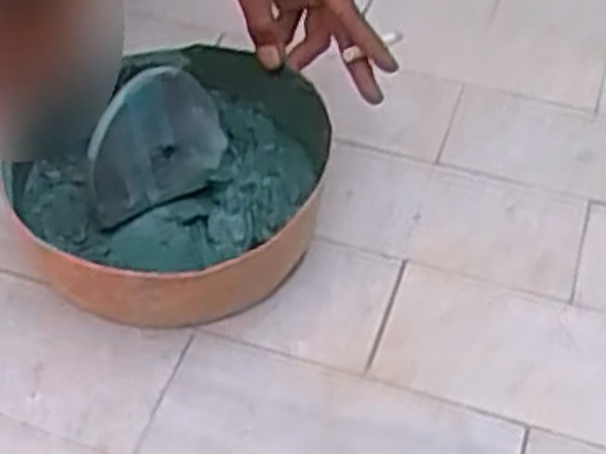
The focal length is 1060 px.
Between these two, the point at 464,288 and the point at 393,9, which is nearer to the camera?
the point at 464,288

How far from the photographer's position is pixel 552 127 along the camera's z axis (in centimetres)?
83.6

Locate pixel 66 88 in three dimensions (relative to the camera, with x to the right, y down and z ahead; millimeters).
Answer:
(-238, -140, 1047)

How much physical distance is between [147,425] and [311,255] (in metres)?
0.170

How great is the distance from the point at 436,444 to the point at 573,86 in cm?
38.3

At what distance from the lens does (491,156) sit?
0.806 metres

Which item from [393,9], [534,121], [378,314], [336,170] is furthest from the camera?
[393,9]

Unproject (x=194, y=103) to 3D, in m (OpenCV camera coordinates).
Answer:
(-0.073, -0.083, 0.706)

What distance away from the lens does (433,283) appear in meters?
0.705

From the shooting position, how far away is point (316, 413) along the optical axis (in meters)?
0.618

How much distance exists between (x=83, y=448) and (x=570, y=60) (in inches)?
21.27

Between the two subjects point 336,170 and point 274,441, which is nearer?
point 274,441

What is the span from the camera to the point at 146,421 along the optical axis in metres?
0.600

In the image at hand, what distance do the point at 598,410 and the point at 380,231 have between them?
0.605ft

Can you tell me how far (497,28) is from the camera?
0.944 meters

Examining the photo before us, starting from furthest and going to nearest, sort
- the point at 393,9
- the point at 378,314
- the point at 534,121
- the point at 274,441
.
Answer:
1. the point at 393,9
2. the point at 534,121
3. the point at 378,314
4. the point at 274,441

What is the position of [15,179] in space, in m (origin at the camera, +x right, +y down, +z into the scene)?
(-0.205, -0.034, 0.742)

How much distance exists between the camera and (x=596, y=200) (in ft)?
2.530

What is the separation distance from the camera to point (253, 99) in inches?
31.00

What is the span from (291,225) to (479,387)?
151mm

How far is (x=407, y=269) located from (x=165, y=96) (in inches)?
7.74

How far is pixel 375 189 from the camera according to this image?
29.90 inches
